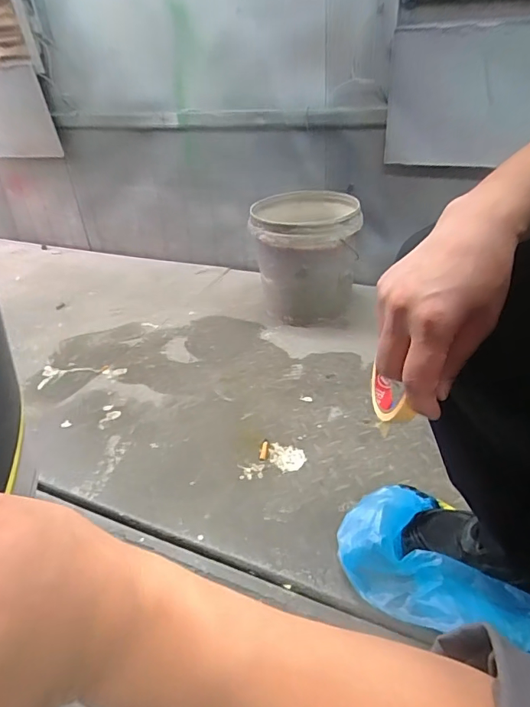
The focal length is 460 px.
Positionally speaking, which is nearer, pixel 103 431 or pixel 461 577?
pixel 461 577

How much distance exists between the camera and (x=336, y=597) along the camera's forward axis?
1.851ft

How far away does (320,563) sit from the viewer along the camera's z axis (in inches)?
23.67

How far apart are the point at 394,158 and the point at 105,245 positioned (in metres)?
1.149

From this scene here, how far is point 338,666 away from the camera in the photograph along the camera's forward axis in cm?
19.7

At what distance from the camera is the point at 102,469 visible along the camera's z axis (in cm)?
78.1

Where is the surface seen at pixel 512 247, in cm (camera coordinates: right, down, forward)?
(17.0, -7.3, 30.9)

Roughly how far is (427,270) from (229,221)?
1.190 meters

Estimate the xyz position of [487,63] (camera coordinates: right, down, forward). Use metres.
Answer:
(0.450, -0.585, 0.918)

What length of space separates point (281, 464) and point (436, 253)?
520mm

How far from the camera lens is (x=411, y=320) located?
11.93 inches

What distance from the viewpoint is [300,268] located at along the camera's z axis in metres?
1.038

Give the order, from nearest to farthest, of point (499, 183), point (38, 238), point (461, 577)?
point (499, 183), point (461, 577), point (38, 238)

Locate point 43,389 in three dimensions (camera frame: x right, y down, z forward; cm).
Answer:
(-48.9, 8.1, 101.8)

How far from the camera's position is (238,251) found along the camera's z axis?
1466 millimetres

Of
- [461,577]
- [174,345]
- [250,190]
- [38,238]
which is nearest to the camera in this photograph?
[461,577]

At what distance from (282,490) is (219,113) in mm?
1001

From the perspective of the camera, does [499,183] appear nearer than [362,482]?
Yes

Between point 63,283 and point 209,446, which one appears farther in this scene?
point 63,283

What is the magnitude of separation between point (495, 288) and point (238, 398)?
67.5 centimetres

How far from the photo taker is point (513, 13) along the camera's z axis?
894 millimetres

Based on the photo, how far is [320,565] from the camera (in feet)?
1.961

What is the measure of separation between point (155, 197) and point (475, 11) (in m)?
1.022
